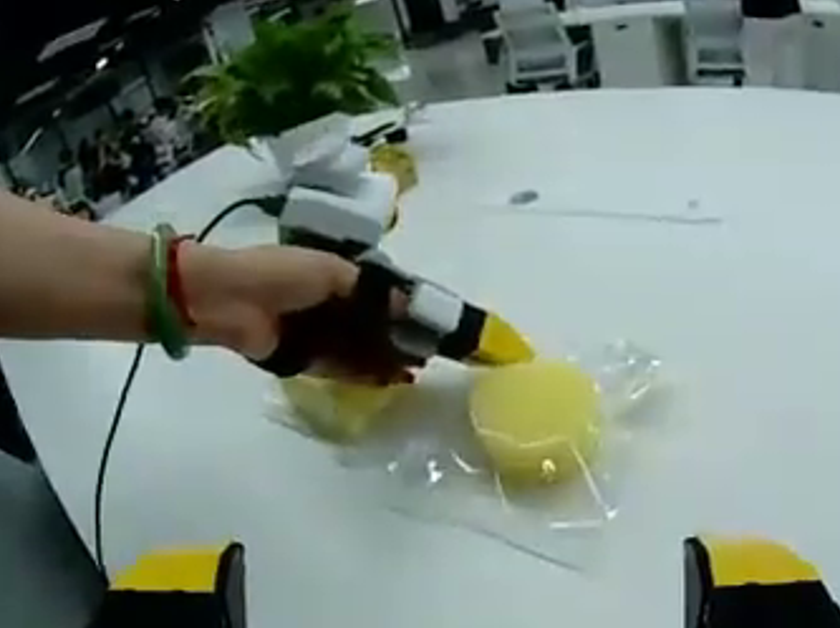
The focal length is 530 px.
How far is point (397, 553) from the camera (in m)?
0.29
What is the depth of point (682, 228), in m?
0.51
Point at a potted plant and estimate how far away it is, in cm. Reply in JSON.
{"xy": [283, 97], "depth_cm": 81.0}
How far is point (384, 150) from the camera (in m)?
0.80
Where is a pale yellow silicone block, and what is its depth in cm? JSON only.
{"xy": [339, 409], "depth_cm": 36.5}
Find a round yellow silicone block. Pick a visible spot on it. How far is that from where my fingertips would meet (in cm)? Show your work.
Where the fingertips would meet: at (507, 531), depth ≈ 12.8 cm
Round yellow silicone block: at (536, 412), depth ≈ 30.0 cm
Forward = object depth - fingertip depth = 30.0 - 12.8 = 17.2 cm
Right of the fingertips ≈ 3.0 cm
Down from the fingertips ≈ 0.1 cm
Distance = √(forward² + right² + down²) = √(17.2² + 3.0² + 0.1²) = 17.5 cm
